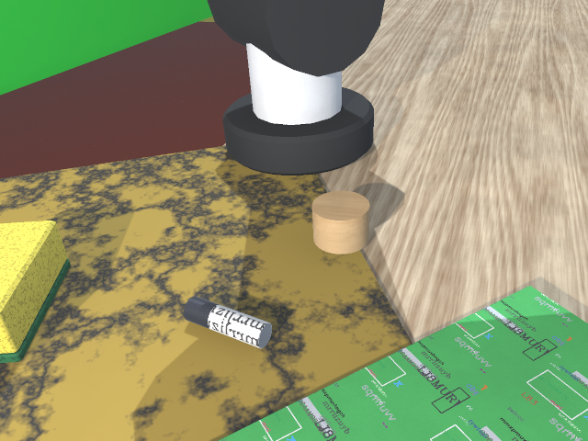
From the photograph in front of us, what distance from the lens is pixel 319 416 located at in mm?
242

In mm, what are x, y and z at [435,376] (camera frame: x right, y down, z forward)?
(67, 73, 258)

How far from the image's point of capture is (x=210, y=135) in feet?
9.494

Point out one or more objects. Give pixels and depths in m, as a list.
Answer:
- cylinder [341,221]: 0.346 m

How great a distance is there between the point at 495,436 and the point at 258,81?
32.4 cm

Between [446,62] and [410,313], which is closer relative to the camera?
[410,313]

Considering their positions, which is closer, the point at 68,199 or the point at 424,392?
the point at 424,392

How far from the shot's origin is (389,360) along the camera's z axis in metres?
0.267

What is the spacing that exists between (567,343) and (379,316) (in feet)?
0.310

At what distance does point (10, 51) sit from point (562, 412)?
4.153 m

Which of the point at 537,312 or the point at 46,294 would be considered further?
the point at 46,294

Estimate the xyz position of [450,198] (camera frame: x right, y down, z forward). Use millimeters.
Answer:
(118, -16, 414)

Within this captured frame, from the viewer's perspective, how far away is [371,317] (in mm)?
308

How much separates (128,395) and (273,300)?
9.6 cm

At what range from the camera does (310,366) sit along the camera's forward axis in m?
0.280

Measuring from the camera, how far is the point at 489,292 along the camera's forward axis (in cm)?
32.3

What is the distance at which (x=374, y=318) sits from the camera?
30.7 cm

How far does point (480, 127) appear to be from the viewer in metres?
0.520
